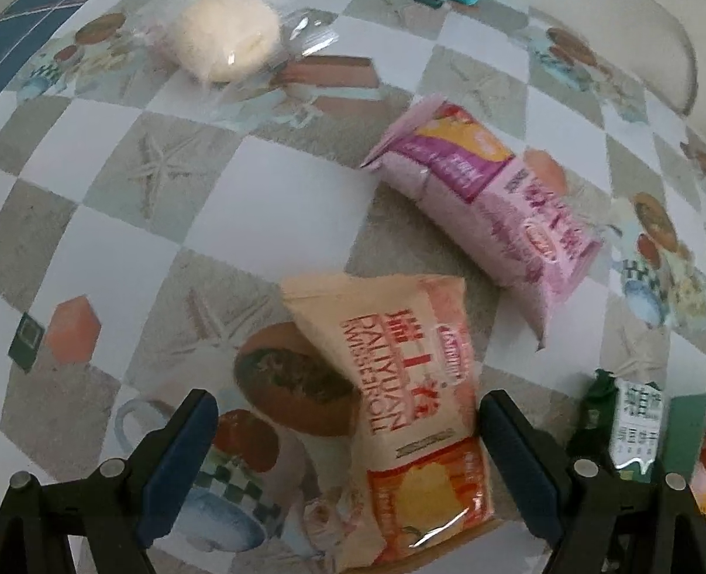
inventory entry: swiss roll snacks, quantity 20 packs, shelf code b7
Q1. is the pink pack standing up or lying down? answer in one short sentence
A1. the pink pack is lying down.

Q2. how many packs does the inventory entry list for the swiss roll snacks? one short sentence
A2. the entry lists 20 packs.

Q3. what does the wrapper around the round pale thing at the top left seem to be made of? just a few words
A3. clear, thin plastic

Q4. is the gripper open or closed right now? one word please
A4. open

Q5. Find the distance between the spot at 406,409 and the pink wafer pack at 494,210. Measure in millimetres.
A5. 75 millimetres

